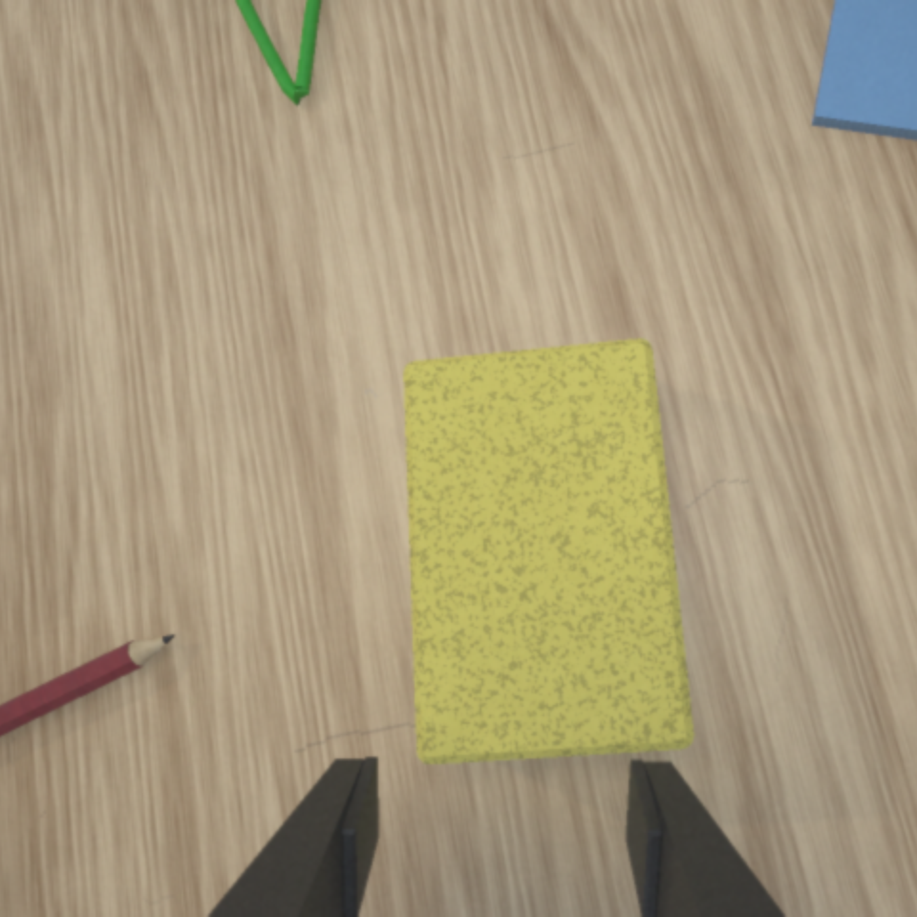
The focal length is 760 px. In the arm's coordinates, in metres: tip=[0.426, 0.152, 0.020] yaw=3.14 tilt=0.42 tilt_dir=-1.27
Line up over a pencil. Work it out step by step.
Pencil: at (42, 700)
Going straight down, the gripper lands at: (530, 752)
Offset right in the picture: about -0.131 m
Offset up in the picture: about 0.006 m
Picture right, in the arm's axes = (cos(yaw), sin(yaw)) = (cos(3.14), sin(3.14)) = (-1.000, 0.002)
Picture up, in the arm's axes = (-sin(yaw), cos(yaw)) = (-0.002, -1.000)
Move = offset right * picture right + offset up * picture up = -0.131 * (-1.000, 0.002) + 0.006 * (-0.002, -1.000) = (0.131, -0.006) m
Goal = tip + move = (0.426, 0.152) + (0.131, -0.006) = (0.557, 0.146) m
Distance to move = sqrt(0.131^2 + (-0.006)^2) = 0.131 m
Lined up before moving (within 0.02 m)? 0.131 >= 0.02, so no
